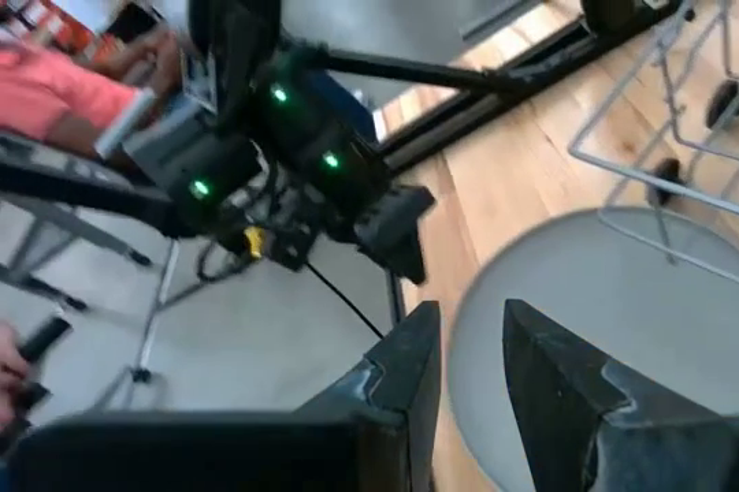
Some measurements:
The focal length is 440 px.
(1) Looking at this frame, how far are the fingertips from the round grey plate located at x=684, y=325? Answer in a sentence.
Solution: The round grey plate is located 30.4 cm from the end effector's fingertips.
